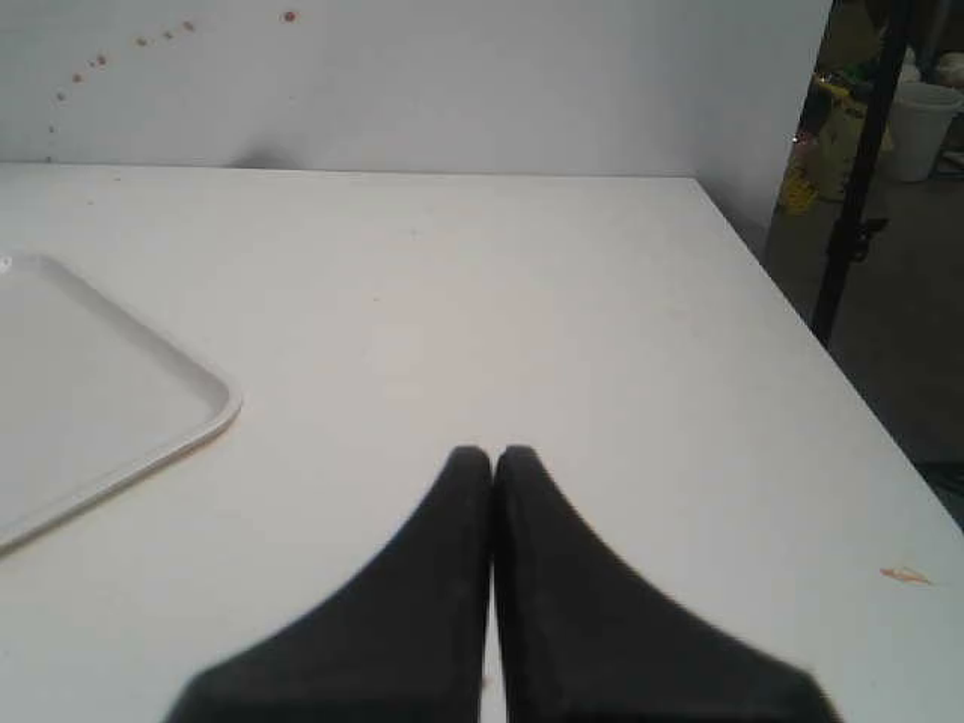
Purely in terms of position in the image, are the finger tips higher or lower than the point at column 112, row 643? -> higher
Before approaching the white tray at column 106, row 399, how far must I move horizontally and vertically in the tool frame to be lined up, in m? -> 0.207 to the left, 0.107 down
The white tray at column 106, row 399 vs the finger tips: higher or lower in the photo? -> higher
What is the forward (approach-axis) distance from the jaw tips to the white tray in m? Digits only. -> 0.279
